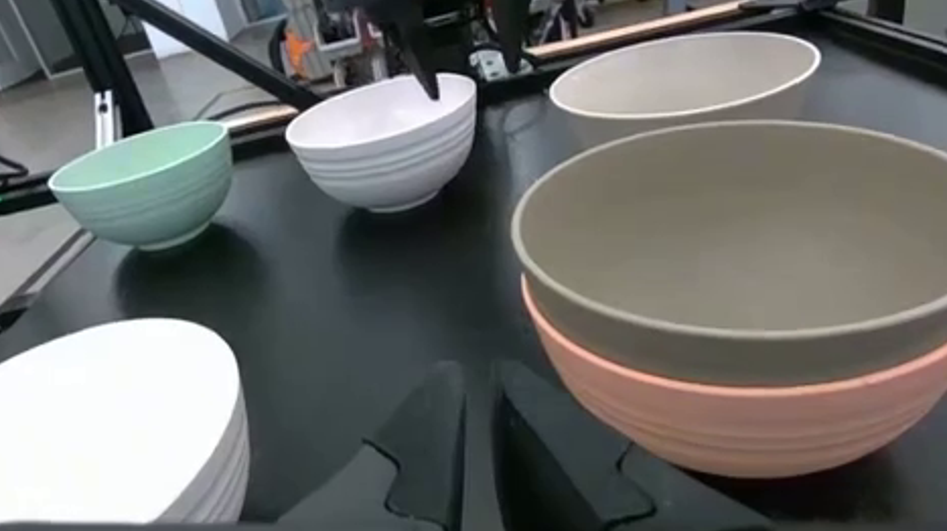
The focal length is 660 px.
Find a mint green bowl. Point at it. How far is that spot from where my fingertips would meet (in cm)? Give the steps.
Where the fingertips would meet: pixel (472, 389), depth ≈ 10.9 cm
Mint green bowl: pixel (138, 191), depth ≈ 49.0 cm
Ahead = object depth - fingertip depth = 49.0 - 10.9 = 38.1 cm
Right of the fingertips ≈ -21.2 cm
Down from the fingertips ≈ -8.2 cm
Total distance = √(ahead² + right² + down²) = √(38.1² + (-21.2)² + (-8.2)²) = 44.4 cm
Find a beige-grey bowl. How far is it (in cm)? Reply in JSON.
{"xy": [702, 78], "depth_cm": 49.7}
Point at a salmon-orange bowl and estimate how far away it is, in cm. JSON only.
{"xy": [747, 432], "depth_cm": 18.6}
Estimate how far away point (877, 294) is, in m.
0.24
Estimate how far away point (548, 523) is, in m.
0.07
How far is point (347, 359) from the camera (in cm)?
36.6
